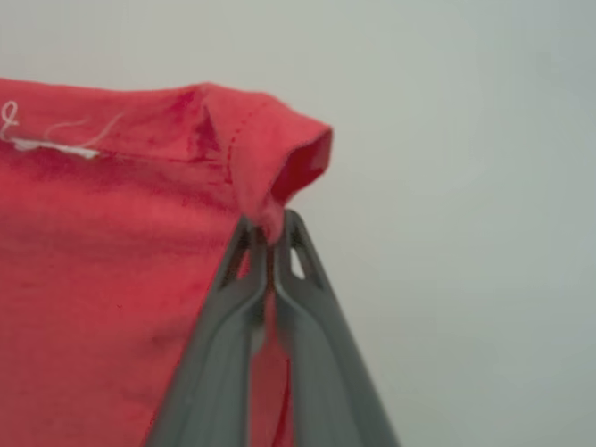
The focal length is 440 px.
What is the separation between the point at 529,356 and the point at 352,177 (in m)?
0.177

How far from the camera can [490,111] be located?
26.2 centimetres

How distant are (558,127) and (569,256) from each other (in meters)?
0.083

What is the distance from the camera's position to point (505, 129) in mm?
266

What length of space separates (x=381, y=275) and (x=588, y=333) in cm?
14.5

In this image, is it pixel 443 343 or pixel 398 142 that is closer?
pixel 398 142

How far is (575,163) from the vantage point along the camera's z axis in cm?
27.2

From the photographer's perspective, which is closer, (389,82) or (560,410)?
(389,82)

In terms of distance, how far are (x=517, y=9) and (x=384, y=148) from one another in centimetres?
10.6

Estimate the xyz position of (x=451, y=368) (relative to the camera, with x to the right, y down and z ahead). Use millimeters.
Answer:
(107, 101, 318)

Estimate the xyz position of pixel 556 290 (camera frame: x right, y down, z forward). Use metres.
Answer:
(0.167, 0.043, 0.297)

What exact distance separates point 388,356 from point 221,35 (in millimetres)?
241

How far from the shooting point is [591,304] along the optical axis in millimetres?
299

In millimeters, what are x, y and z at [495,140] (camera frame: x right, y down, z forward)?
(118, -50, 267)

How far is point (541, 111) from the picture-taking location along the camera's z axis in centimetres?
26.3

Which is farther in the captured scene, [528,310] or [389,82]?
[528,310]

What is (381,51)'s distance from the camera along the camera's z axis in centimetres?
25.2

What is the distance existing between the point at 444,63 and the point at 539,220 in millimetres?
115

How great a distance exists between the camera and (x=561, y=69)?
10.08 inches

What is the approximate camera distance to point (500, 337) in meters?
0.308

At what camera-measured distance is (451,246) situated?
0.288 meters
